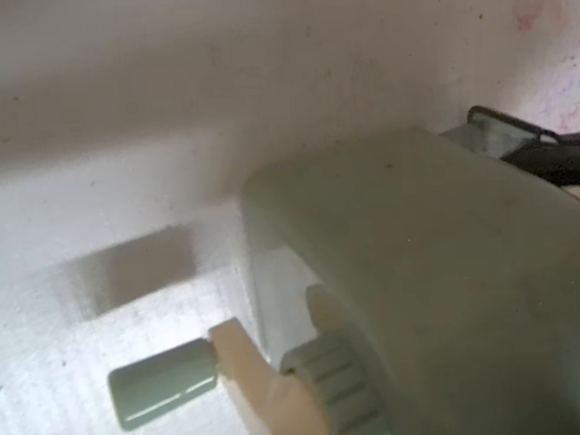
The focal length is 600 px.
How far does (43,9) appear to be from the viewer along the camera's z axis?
4.55 inches

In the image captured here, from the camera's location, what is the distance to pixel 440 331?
0.091 m

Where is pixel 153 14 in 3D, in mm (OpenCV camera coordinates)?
(-26, -38, 123)

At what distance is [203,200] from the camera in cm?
14.3

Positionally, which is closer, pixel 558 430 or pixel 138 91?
pixel 558 430

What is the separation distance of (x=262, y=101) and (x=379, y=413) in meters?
0.072

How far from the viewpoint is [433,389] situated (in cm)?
8.8

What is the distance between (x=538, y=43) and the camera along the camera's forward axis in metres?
0.168

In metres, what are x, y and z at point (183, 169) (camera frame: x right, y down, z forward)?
(-0.021, -0.011, 0.138)

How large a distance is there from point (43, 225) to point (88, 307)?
0.80 inches

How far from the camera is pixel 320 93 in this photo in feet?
0.471

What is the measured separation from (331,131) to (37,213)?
63mm

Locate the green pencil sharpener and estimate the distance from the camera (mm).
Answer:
(454, 352), 90 mm

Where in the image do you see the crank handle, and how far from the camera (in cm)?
(159, 380), 13.0 cm

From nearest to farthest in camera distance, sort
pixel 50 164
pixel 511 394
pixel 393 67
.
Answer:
pixel 511 394 → pixel 50 164 → pixel 393 67

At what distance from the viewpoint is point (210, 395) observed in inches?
6.48

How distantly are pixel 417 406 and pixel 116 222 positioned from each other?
77 millimetres

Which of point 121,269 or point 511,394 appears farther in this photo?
point 121,269

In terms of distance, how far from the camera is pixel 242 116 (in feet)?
0.454
